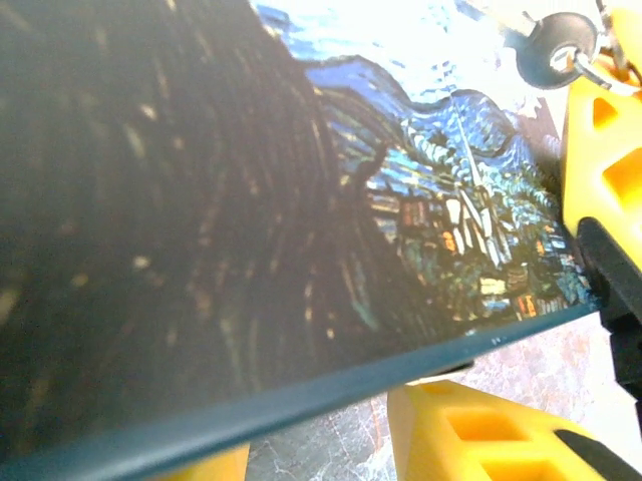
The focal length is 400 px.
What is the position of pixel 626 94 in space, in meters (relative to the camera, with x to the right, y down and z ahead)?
(0.058, -0.027, 0.073)

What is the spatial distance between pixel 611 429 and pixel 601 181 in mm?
309

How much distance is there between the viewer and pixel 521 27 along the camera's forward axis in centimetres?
7.7

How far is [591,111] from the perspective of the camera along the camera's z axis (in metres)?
0.078

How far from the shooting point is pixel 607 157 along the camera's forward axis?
0.257ft

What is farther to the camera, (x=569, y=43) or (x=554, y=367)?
(x=554, y=367)

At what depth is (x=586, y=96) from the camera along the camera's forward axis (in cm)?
7.8

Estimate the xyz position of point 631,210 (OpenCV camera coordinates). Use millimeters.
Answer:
(64, -6, 79)

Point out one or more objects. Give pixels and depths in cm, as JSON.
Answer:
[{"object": "silver key", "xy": [554, 52], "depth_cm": 7.5}]

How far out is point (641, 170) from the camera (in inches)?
3.16

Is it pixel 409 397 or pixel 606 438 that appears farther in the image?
pixel 606 438

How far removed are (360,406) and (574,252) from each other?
8.3cm

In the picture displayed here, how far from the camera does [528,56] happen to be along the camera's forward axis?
7.8 centimetres

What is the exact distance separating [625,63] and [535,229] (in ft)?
0.112

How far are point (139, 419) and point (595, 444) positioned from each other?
6.6 centimetres

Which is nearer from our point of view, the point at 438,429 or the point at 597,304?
the point at 438,429

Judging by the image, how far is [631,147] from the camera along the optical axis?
0.075m

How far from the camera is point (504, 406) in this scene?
0.071 m
